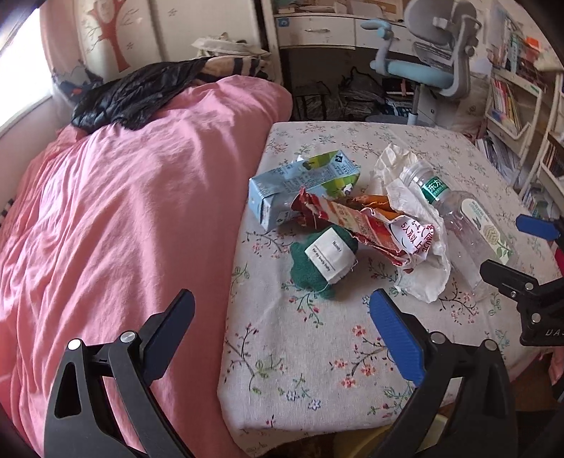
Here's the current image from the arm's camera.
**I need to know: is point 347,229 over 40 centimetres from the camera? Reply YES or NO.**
NO.

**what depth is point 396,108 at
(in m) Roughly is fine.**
Around 1.21 metres.

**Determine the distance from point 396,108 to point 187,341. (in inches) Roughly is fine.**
Around 65 inches.

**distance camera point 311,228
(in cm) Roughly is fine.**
Around 23 centimetres.

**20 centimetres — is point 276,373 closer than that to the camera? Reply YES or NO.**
YES.

